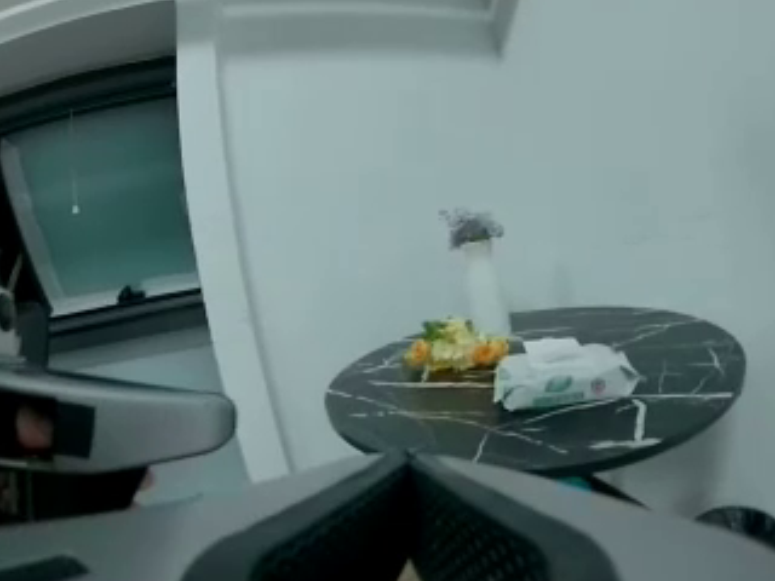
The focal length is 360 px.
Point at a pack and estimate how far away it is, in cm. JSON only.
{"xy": [563, 376], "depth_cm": 46.0}
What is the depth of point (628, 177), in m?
0.838
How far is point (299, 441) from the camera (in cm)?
96.9
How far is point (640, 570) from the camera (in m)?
0.049
